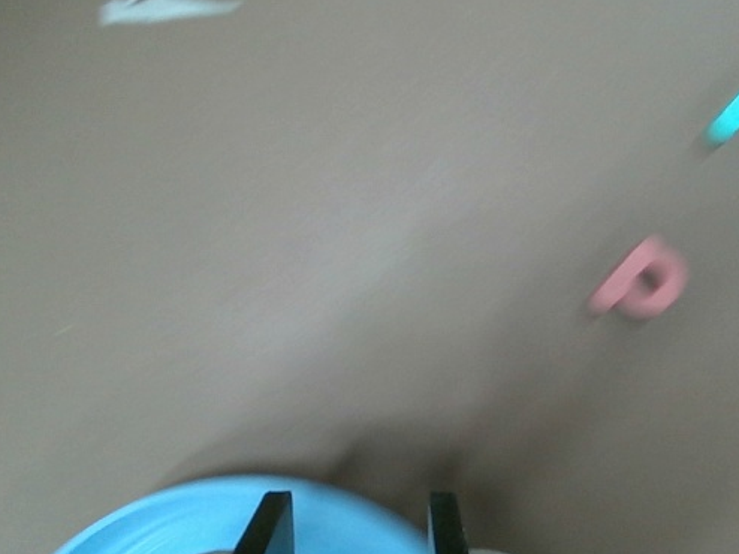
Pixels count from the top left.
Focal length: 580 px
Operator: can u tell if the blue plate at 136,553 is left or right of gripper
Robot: left
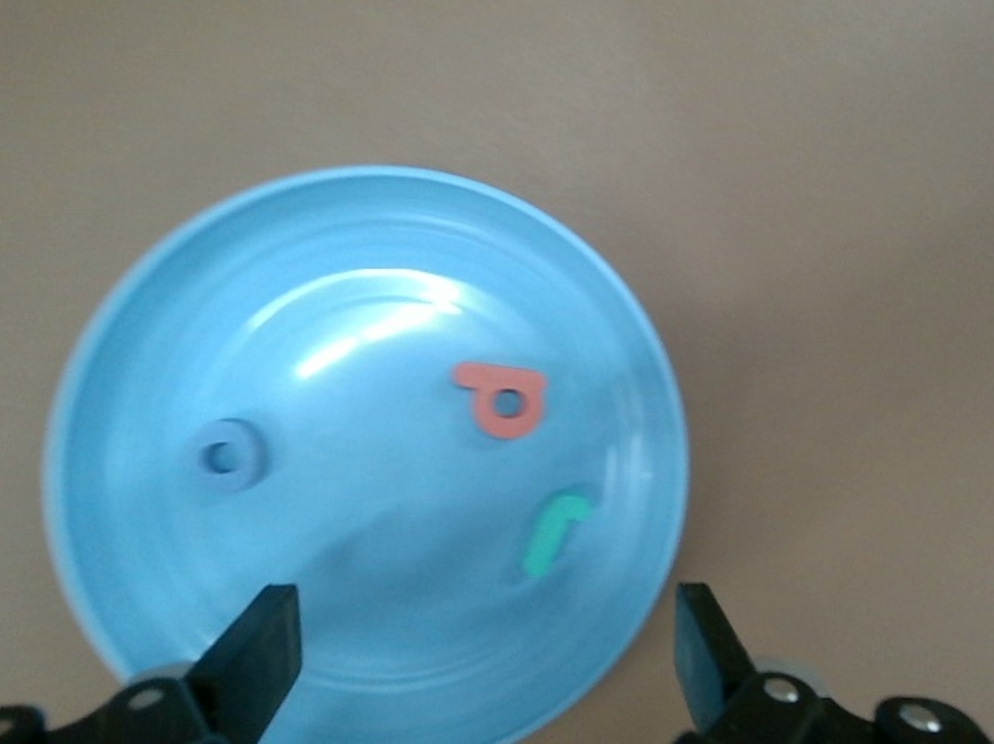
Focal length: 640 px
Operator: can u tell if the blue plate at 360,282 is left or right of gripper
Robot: left
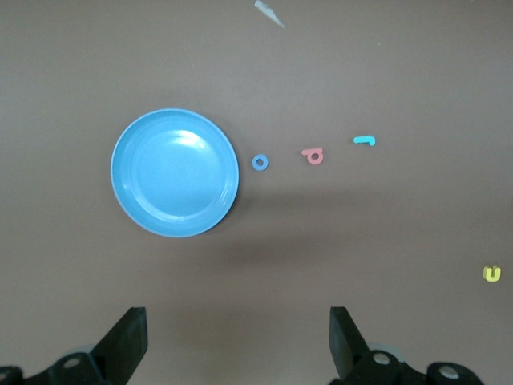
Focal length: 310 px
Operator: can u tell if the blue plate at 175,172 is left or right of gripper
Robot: left
